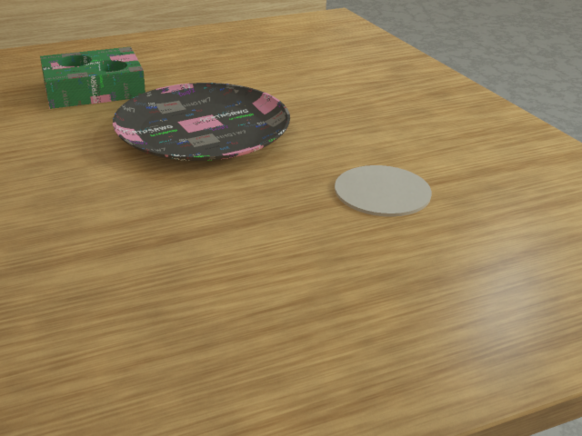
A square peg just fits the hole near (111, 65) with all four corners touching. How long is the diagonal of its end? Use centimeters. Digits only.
4.3
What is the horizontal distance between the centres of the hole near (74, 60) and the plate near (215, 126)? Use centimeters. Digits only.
23.5
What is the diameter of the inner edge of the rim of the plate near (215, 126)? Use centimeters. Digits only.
21.3
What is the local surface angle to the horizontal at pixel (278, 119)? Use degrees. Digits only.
28
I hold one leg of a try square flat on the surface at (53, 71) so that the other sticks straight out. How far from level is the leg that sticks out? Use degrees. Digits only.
90
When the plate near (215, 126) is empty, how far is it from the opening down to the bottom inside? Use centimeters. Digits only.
1.7
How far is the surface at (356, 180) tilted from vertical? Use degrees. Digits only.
90
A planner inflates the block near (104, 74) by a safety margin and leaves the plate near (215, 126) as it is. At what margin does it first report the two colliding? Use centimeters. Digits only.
2.8
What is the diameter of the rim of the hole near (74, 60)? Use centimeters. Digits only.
4.8
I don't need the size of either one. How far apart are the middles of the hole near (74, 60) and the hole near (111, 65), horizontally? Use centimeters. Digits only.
5.8
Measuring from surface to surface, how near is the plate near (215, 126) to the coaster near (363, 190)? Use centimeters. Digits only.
9.2
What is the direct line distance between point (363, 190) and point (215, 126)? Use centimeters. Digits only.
22.8
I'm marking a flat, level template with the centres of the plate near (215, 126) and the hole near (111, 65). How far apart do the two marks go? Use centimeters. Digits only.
18.0
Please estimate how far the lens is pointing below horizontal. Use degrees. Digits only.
33
